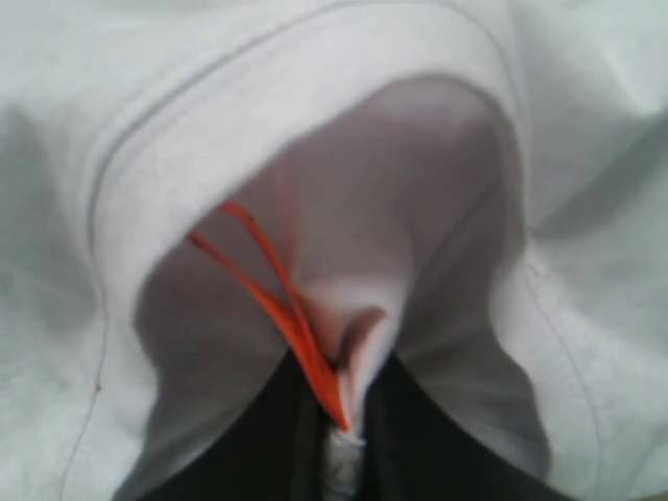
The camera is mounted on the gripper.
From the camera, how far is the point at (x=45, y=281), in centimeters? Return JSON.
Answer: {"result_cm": 11.8}
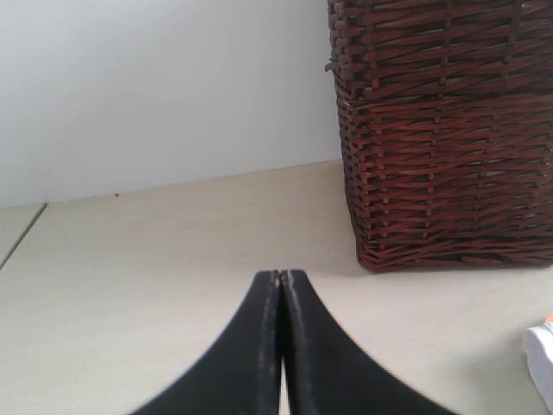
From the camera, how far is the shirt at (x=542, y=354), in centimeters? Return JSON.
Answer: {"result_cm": 33.5}
